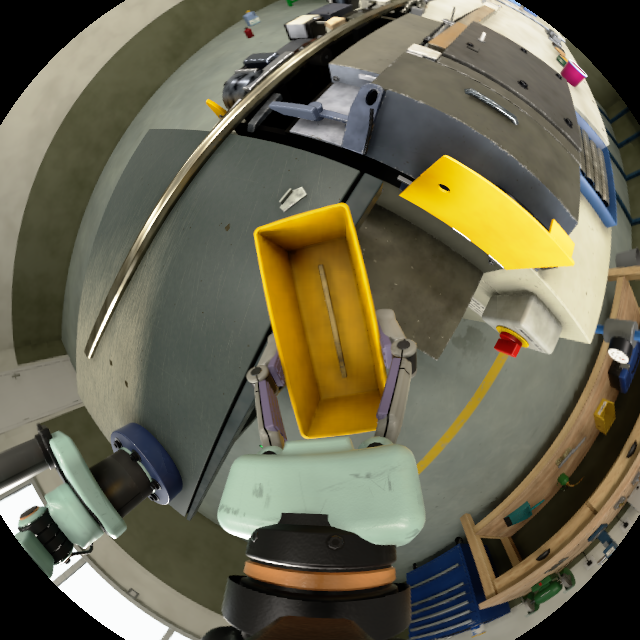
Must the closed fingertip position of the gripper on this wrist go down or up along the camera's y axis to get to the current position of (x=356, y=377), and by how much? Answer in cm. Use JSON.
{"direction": "down", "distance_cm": 3.0}

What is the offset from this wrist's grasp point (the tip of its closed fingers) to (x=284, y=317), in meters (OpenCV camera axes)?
(-0.027, -0.015, 0.003)

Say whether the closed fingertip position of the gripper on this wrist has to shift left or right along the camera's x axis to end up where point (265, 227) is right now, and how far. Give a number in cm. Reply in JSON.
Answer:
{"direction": "left", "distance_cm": 3.6}

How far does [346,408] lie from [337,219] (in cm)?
12.1

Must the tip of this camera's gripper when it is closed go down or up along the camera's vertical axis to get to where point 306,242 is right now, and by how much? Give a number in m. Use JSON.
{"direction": "up", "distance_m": 0.068}

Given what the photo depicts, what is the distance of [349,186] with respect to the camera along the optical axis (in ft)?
0.666

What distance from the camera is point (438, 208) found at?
20.7cm

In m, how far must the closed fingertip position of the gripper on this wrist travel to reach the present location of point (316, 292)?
0.048

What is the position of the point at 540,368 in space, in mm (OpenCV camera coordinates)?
(1381, 304, 907)

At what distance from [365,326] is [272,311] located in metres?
0.071

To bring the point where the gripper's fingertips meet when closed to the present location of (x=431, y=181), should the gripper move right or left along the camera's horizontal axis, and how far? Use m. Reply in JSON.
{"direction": "right", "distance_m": 0.097}

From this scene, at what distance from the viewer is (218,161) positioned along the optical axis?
22.4 centimetres

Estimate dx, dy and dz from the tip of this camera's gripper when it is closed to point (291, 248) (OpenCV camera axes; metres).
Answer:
(-0.027, -0.065, 0.029)

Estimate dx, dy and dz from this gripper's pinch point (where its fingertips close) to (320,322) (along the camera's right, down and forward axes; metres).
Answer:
(-0.006, -0.011, 0.035)

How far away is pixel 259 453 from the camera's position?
0.214 feet

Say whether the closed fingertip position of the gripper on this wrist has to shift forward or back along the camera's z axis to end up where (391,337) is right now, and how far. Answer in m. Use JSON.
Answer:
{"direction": "back", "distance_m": 0.025}

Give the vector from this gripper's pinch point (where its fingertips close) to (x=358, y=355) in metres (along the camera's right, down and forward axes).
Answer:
(0.022, 0.013, 0.032)

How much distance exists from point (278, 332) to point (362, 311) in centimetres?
6.6

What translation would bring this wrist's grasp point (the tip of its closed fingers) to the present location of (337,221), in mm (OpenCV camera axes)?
(4, -72, -3)

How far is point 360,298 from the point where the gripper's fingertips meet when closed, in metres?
0.045
